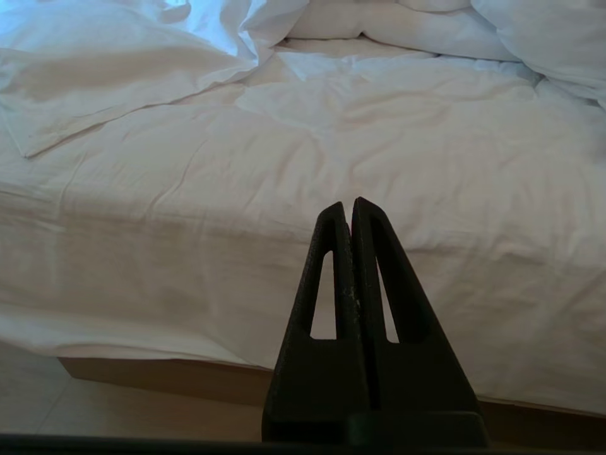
Out of the point at (218, 239) and the point at (222, 22), which one is the farther away?
The point at (222, 22)
Guess how far the point at (442, 183) is from the lens. A rough figure will do.
Roughly 436 mm
Let me know whether the point at (153, 33) is farther from the camera than 400 mm. True or false?
True
Could you estimate how far the point at (281, 210) is from the camera? A rough figure will do.
Roughly 433 mm
What's the length of the vector from the point at (507, 252) to the point at (222, 22)? A rough figure will do.
Roughly 573 mm
Can you tell how far the point at (224, 162) is from the camera? A rough figure will do.
Roughly 467 mm
Find the distance between the point at (507, 252) and the camera. A rough figure will do.
Roughly 405 mm
How far are the point at (224, 162) and the point at (442, 183) from each other? A rough figure will do.
Roughly 241 mm
